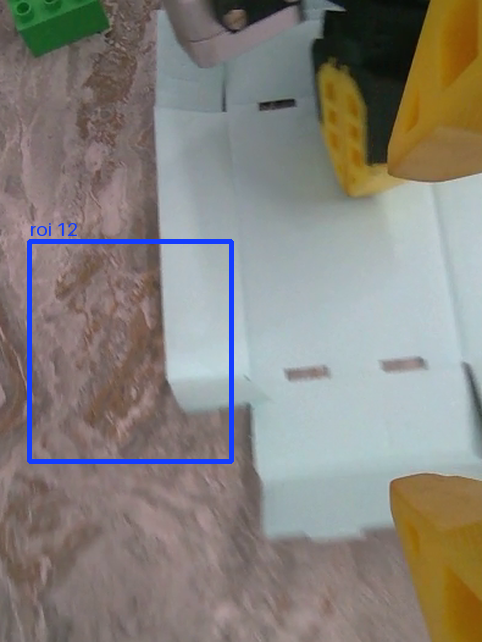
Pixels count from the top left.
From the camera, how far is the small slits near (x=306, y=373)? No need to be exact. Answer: about 0.23 m
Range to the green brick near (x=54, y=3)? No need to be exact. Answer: about 0.26 m
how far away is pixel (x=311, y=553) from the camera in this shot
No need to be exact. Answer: about 0.21 m
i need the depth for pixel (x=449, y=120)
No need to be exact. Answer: about 0.07 m
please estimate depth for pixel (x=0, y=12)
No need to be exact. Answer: about 0.29 m
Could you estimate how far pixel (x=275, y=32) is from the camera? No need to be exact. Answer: about 0.16 m
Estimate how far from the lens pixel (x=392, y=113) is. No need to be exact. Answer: about 0.18 m
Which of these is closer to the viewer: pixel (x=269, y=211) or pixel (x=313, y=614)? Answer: pixel (x=313, y=614)
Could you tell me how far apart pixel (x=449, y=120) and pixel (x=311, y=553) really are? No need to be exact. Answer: about 0.19 m
